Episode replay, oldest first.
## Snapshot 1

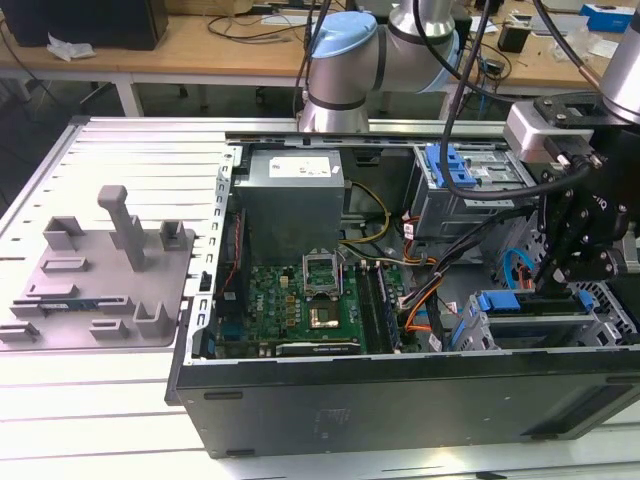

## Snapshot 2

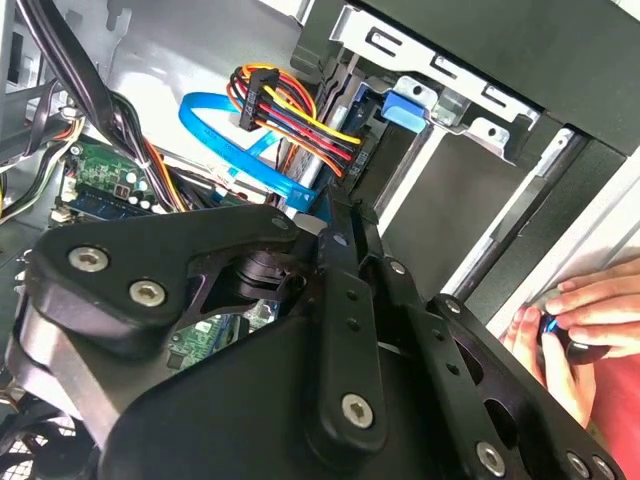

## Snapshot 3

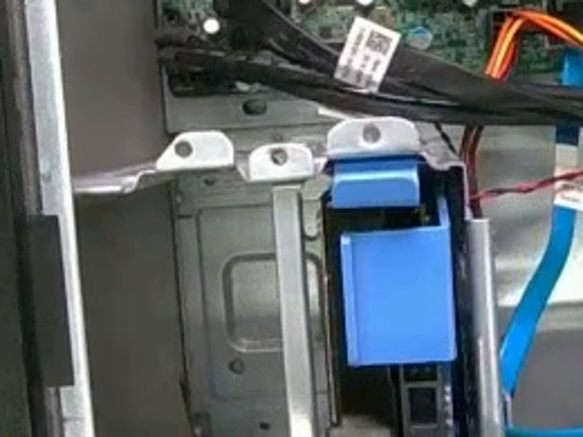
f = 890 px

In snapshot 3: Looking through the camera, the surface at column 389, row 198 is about 166 mm away.
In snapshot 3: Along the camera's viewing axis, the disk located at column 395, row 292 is 172 mm out.
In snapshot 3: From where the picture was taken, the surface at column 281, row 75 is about 255 mm away.
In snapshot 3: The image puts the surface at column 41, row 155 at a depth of 167 mm.
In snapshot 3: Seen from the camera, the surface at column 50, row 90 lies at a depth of 166 mm.
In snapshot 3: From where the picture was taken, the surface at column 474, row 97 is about 238 mm away.
